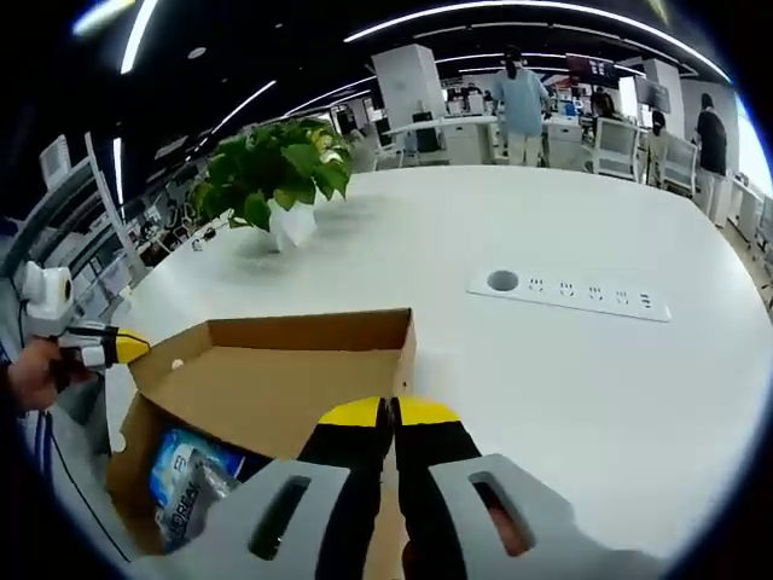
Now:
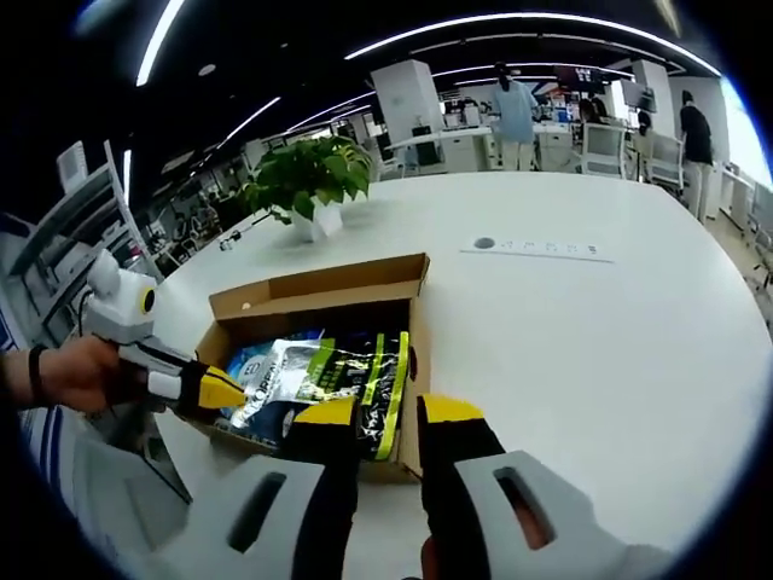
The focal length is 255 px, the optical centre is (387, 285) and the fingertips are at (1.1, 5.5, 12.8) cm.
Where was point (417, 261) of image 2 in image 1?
[398, 320]
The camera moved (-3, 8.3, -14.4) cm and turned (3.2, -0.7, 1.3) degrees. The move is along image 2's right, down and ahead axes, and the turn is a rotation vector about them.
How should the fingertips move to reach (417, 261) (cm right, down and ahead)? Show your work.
Match in image 1: (398, 320)
Lens distortion: small
Corrected for the turn = (398, 320) rotated by (-3.2, 0.7, -1.3) degrees = (402, 334)
Shift in y = 334 - 261 = 73 px
Pixels from centre = 334 - 285 = 49 px
Depth = (focal length * move down - pixels from centre * move ahead) / shift = (255 * 8.3 - 49 * (-14.4)) / 73 = (2116.5 - (-705.6)) / 73 = 2822.1 / 73 = 38.7 cm
Right of the camera = (x - centre x) * depth / focal length = (417 - 387) * 38.7 / 255 = 4.6 cm
Down from the camera = (y - centre y) * depth / focal length = (261 - 285) * 38.7 / 255 = -3.6 cm
Offset = (right, down, depth) - fingertips = (4.6, -3.6, 38.7) - (1.1, 5.5, 12.8) = (3.5, -9.1, 25.9) cm
Would the fingertips close on that exact spot? no
